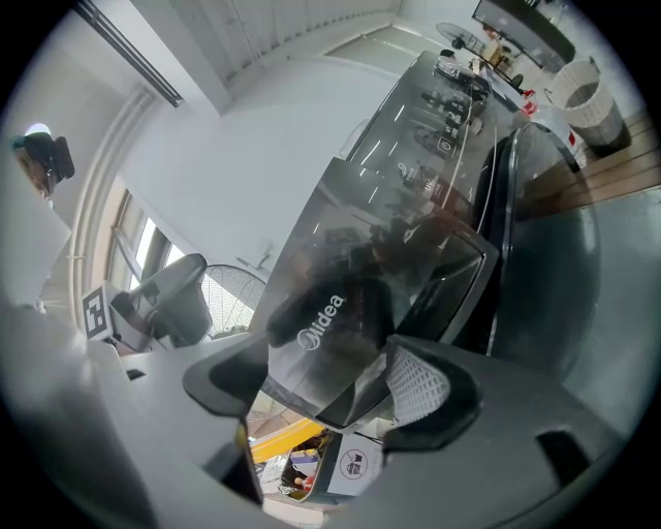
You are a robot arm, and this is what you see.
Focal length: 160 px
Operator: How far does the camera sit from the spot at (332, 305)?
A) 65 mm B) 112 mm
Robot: B)
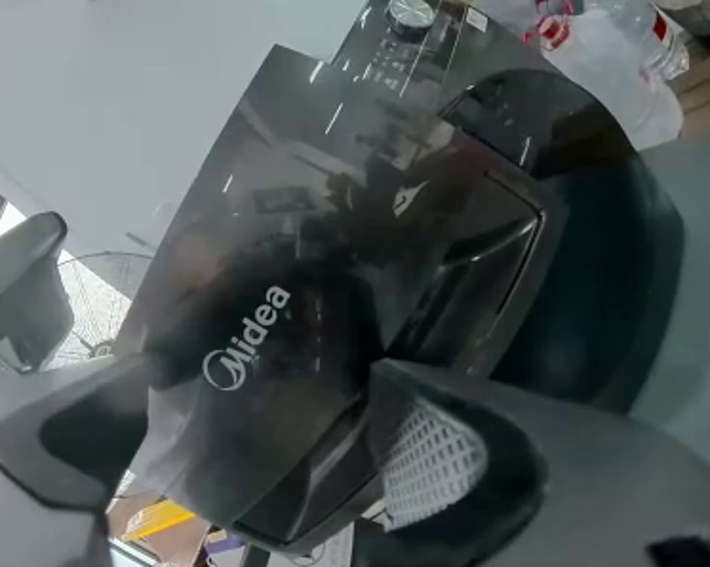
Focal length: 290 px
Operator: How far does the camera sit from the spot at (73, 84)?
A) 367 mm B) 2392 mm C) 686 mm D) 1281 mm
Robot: C)
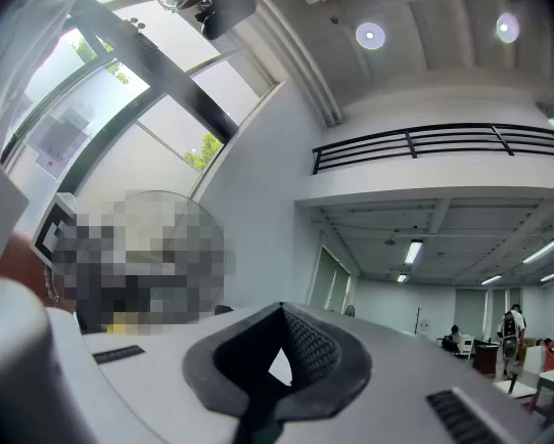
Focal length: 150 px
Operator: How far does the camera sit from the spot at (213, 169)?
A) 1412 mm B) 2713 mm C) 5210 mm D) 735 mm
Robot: A)
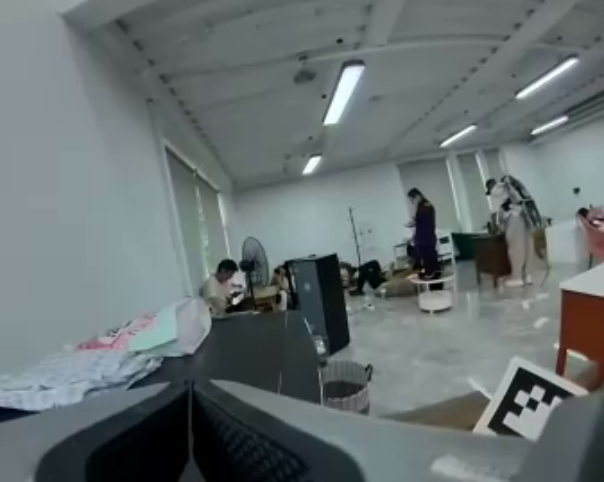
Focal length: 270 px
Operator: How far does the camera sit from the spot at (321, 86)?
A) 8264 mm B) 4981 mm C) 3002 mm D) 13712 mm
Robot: C)
